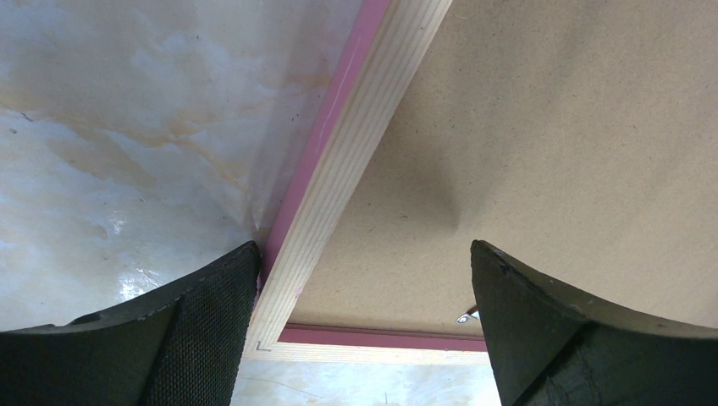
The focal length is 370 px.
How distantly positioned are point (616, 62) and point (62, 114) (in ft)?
0.61

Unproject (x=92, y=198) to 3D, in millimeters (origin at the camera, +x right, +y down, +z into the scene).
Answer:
(-92, -2, 122)

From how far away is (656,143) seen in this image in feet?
0.55

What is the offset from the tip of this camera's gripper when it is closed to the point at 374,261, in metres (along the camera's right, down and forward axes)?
(0.004, 0.008, 0.021)

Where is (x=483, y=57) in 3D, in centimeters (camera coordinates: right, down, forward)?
(4.0, -4.9, 12.3)

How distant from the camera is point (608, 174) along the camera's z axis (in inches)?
6.77

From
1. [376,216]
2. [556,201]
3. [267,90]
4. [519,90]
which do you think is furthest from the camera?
[556,201]

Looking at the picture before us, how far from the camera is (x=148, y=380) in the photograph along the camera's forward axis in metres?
0.07

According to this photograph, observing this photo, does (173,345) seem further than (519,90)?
No

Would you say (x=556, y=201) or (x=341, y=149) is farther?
(x=556, y=201)

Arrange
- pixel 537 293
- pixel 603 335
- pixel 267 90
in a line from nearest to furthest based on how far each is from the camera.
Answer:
pixel 603 335, pixel 537 293, pixel 267 90

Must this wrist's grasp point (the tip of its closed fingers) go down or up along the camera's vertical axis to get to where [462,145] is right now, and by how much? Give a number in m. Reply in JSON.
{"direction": "up", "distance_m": 0.042}

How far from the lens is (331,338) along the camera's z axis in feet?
0.61

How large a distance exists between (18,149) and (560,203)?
210mm

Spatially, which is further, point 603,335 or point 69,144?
point 69,144

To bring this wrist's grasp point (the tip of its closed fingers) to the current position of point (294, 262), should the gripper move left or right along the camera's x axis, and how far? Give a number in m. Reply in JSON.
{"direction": "left", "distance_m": 0.027}

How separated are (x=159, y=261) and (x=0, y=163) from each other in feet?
0.19

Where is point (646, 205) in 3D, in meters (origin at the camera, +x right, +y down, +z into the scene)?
(0.150, 0.001, 0.193)

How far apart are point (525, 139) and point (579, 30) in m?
0.04

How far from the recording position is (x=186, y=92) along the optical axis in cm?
10.8

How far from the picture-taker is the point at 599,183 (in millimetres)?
174

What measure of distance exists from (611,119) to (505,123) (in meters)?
0.05

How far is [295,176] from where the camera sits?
133mm

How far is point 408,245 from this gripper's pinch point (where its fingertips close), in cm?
2.8

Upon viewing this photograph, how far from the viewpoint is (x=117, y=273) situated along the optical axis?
0.470 feet

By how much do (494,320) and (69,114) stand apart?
0.473ft

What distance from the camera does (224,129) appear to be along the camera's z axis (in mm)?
118
